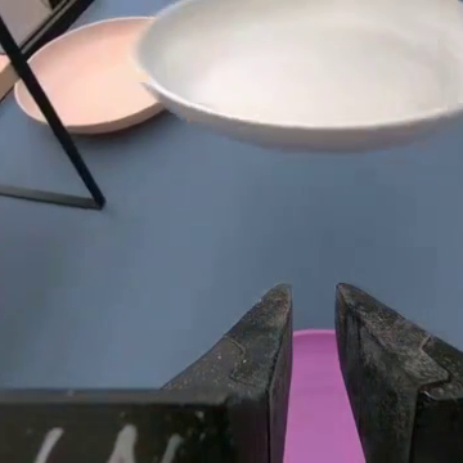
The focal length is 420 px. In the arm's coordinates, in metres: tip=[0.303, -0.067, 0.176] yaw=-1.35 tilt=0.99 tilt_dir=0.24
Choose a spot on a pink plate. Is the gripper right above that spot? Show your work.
Pink plate: at (322, 435)
Where the gripper would land: (302, 442)
Error right in the picture ≈ 0.012 m
Error up in the picture ≈ 0.003 m
Picture right, in the arm's axes = (cos(yaw), sin(yaw)) = (cos(-1.35), sin(-1.35)) = (0.219, -0.976)
Picture up, in the arm's axes = (-sin(yaw), cos(yaw)) = (0.976, 0.219)
Move = error right × picture right + error up × picture up = 0.012 × (0.219, -0.976) + 0.003 × (0.976, 0.219) = (0.006, -0.011) m
Target = tip + move = (0.303, -0.067) + (0.006, -0.011) = (0.309, -0.078) m
Distance to move = √(0.006² + (-0.011)²) = 0.013 m
Lined up (within 0.02 m)? 0.013 < 0.02, so yes
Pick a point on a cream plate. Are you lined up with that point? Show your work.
Cream plate: at (302, 75)
Where the gripper would land: (302, 442)
Error right in the picture ≈ 0.004 m
Error up in the picture ≈ 0.168 m
Picture right, in the arm's axes = (cos(yaw), sin(yaw)) = (cos(-1.35), sin(-1.35)) = (0.219, -0.976)
Picture up, in the arm's axes = (-sin(yaw), cos(yaw)) = (0.976, 0.219)
Move = error right × picture right + error up × picture up = 0.004 × (0.219, -0.976) + 0.168 × (0.976, 0.219) = (0.165, 0.033) m
Target = tip + move = (0.303, -0.067) + (0.165, 0.033) = (0.468, -0.034) m
Distance to move = √(0.165² + 0.033²) = 0.168 m
Lined up (within 0.02 m)? 0.168 ≥ 0.02, so no
